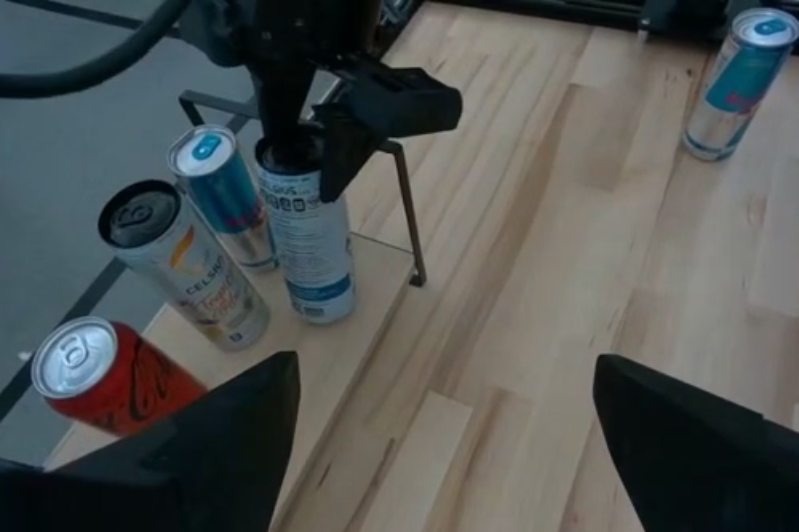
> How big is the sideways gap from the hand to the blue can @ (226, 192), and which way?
left by 15.2 centimeters
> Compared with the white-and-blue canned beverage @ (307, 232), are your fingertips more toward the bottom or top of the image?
bottom
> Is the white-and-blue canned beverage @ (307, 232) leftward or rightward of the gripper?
left
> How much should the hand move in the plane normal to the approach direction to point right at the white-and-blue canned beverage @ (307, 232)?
left by 8.3 centimeters, then down by 2.7 centimeters
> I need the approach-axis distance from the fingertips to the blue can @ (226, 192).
29.4 centimeters
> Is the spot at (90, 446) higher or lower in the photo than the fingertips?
lower
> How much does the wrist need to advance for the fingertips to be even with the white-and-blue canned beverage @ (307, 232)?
25.0 centimeters
